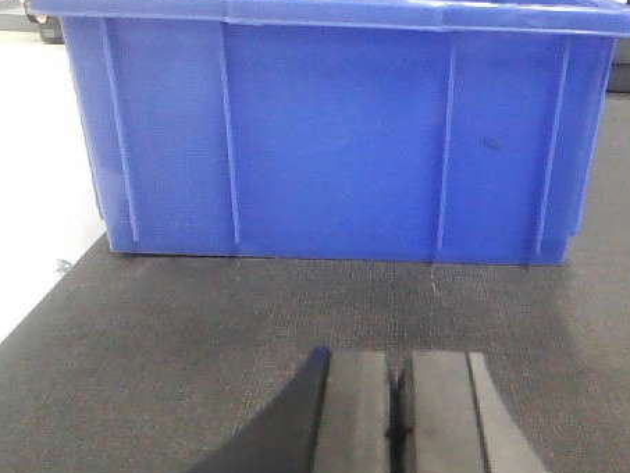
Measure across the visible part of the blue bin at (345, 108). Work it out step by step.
Actual span ≈ 31.8 cm
Edges: (78, 101), (599, 115)
Apparent span = √((599 − 78)² + (115 − 101)²) = 521 px
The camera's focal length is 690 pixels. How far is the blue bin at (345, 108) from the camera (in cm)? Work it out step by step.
Depth = focal length × actual span / apparent span = 690 × 31.8 / 521 = 42.1 cm
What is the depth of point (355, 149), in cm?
43.3
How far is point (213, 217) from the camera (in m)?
0.454
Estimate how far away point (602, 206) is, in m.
0.591
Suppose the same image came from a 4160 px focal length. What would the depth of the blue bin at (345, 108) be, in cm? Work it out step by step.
Depth = focal length × actual span / apparent span = 4160 × 31.8 / 521 = 253.9 cm
